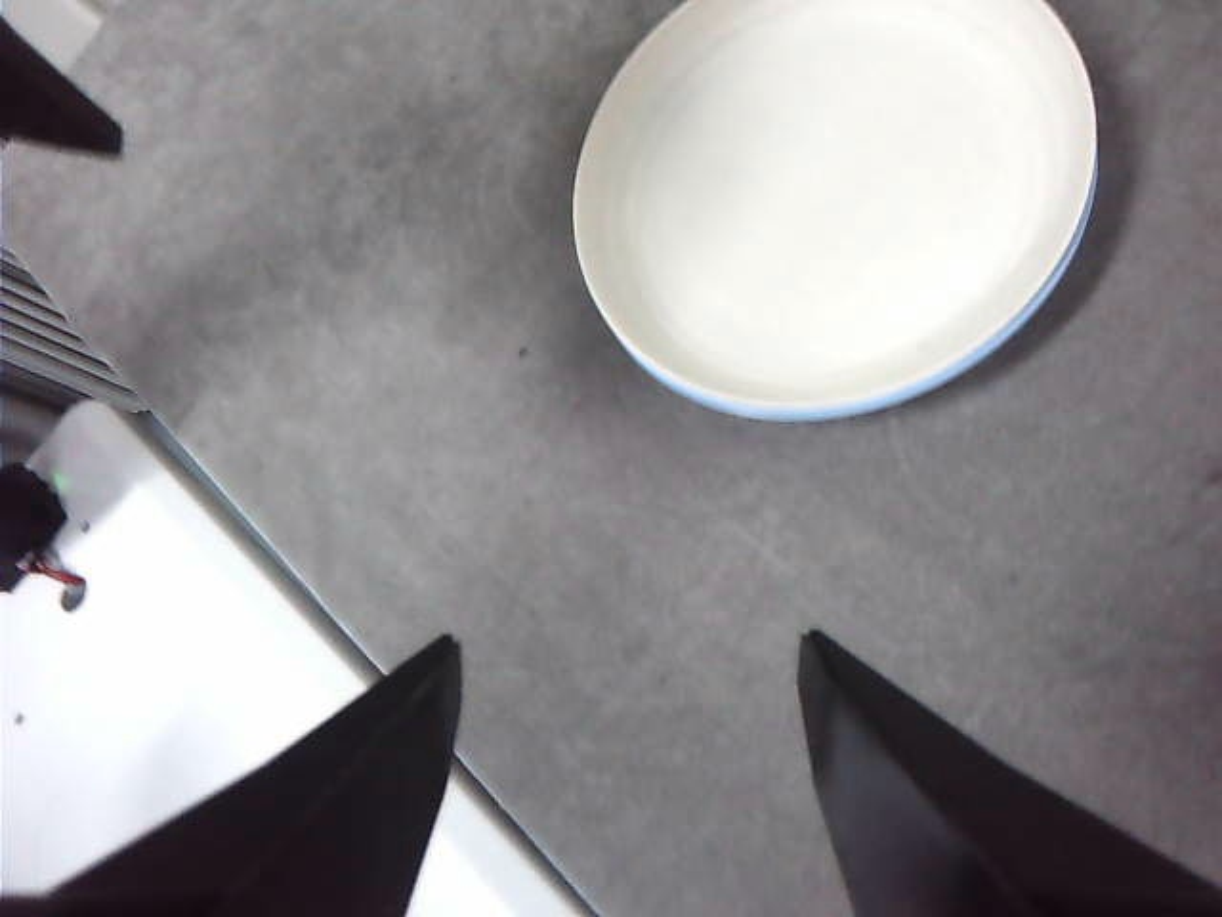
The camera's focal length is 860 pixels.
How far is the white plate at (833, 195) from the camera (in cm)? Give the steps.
Physical size: about 19.9 cm
Edges: (575, 210), (1089, 210)
Size in the image = 1089 - 575 = 514 px
Distance from the camera = focal length * physical size / size in the image = 860 * 19.9 / 514 = 33.3 cm
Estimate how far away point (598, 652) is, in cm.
34.7
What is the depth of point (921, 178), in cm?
34.6
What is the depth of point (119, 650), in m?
0.435
